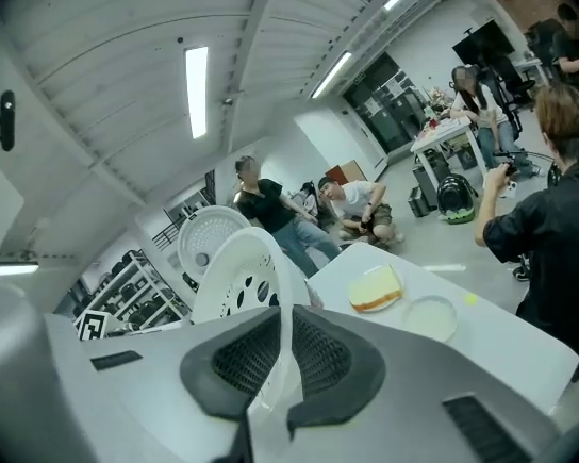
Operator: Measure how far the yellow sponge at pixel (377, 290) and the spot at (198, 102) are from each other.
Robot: 2071 millimeters
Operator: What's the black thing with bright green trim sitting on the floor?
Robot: It looks like a backpack.
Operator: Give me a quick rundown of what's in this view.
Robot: A tilted wide-angle view from a gripper shows a white perforated basket-like item up close, a white table with a few items on it, and several people around a bright workshop-style room.
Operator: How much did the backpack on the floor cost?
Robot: I can't tell the backpack's price from a photo.
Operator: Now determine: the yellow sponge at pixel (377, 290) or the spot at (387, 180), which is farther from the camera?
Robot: The spot at (387, 180)
